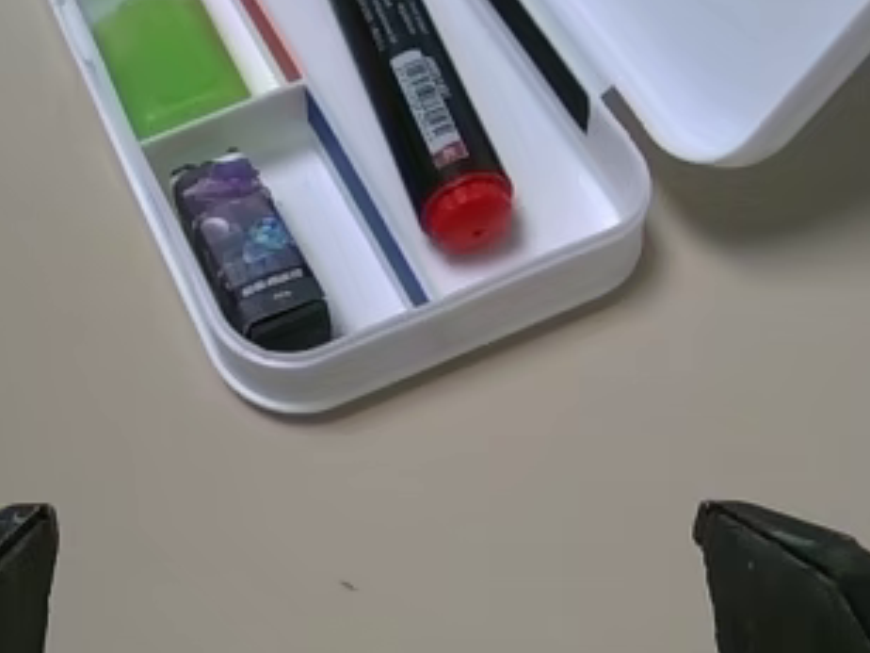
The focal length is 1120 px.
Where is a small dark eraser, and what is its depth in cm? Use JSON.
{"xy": [266, 289], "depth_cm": 19.5}
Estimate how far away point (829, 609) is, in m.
0.095
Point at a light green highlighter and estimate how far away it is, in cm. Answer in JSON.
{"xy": [159, 43], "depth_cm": 22.3}
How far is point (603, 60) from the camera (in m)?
0.206
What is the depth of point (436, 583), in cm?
18.3
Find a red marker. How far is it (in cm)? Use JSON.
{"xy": [461, 190], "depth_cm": 20.0}
